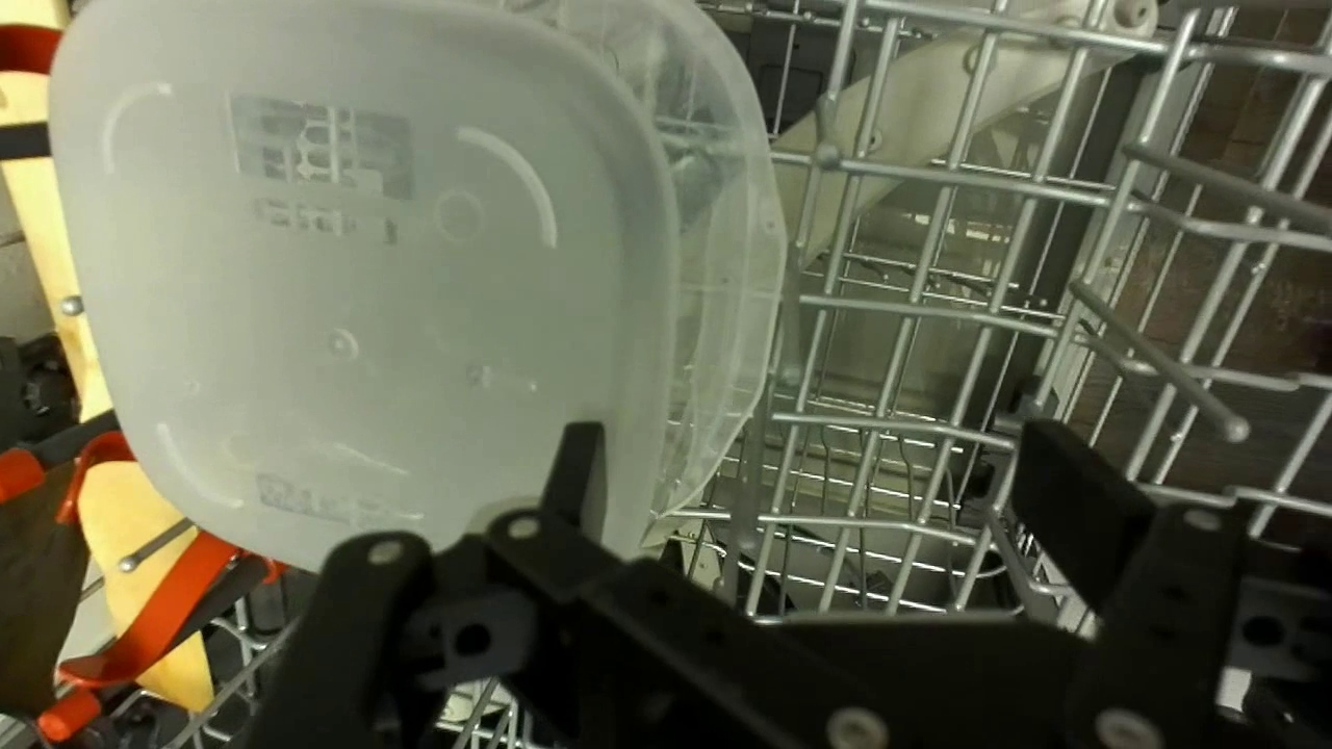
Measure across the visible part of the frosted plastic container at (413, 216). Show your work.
Actual size ≈ 16.4 cm
Edge pixels: (80, 283), (778, 283)
Apparent size = 778 − 80 = 698 px
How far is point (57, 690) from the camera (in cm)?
32.3
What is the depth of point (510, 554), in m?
0.108
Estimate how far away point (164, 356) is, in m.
0.177
